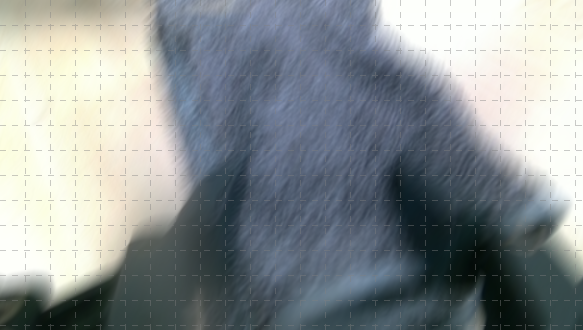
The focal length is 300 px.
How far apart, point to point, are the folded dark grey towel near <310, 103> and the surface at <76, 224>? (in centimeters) 10cm
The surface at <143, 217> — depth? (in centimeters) 11cm
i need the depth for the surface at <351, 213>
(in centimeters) 8cm
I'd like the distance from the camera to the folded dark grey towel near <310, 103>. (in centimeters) 10cm
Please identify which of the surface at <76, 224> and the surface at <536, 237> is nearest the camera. the surface at <536, 237>
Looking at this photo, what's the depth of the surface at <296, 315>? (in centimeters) 7cm
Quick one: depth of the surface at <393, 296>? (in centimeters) 8cm
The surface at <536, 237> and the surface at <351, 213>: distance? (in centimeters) 4cm
